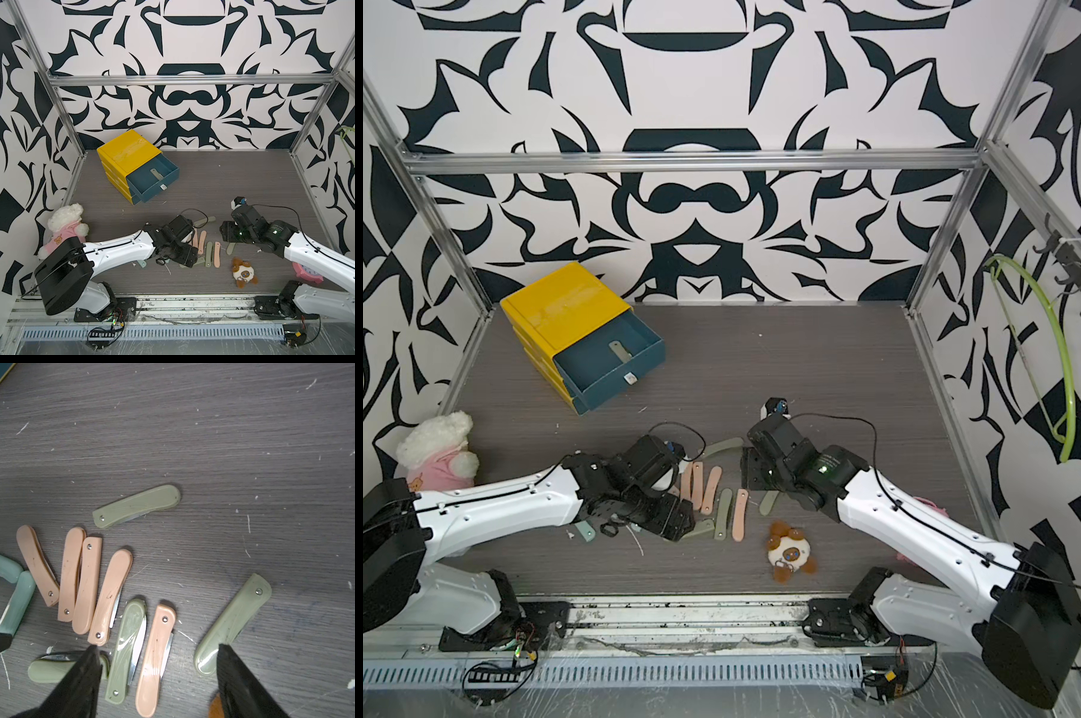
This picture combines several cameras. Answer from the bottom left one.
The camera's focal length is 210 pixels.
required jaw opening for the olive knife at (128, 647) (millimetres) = 28
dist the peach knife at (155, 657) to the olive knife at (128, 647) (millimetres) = 31
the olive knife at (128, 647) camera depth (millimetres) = 214
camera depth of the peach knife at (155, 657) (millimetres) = 203
